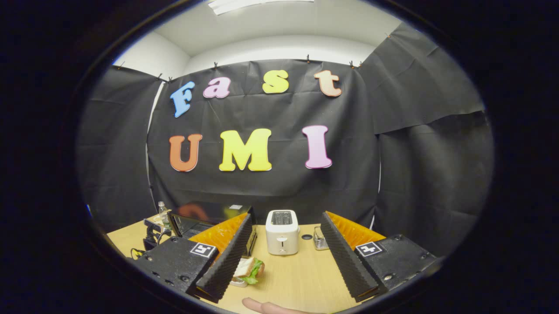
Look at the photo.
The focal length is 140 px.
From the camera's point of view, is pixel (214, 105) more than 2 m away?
No

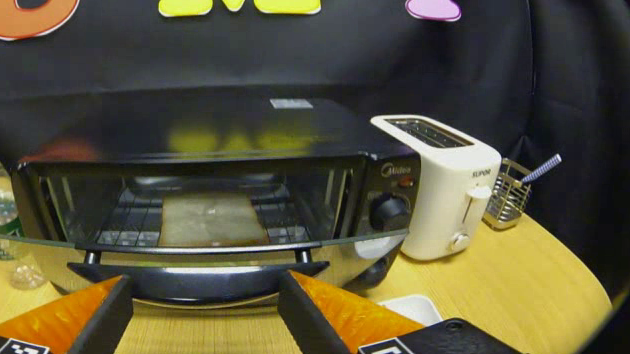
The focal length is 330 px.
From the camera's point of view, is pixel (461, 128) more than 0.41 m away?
Yes

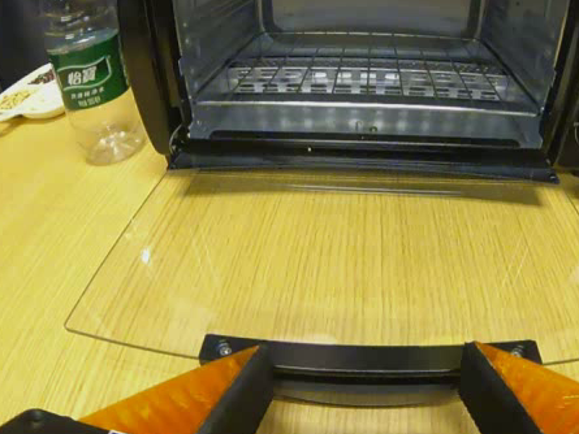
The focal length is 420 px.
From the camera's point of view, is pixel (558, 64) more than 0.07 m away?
Yes

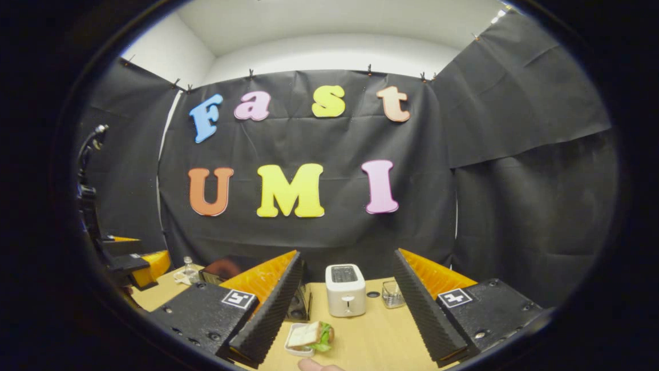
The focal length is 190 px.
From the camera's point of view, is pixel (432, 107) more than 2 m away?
No

